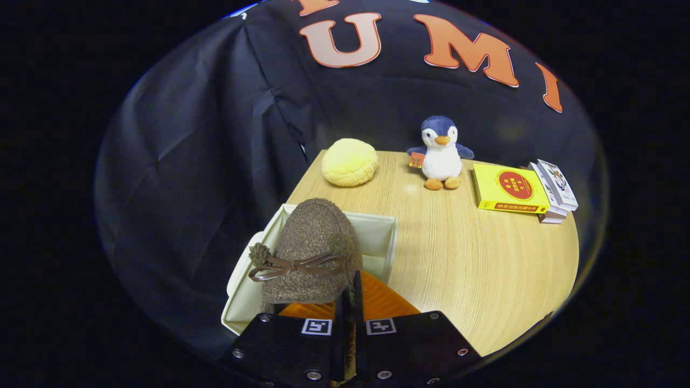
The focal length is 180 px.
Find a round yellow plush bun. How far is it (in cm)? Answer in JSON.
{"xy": [349, 161], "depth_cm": 45.4}
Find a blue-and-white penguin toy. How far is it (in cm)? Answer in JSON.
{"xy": [440, 153], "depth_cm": 41.5}
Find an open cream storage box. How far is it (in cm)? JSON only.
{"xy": [380, 237], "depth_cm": 27.2}
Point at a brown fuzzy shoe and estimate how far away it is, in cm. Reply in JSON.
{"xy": [315, 250], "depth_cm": 13.6}
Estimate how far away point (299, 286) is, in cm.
10.5
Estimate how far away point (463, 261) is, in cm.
31.7
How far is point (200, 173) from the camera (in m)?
0.465
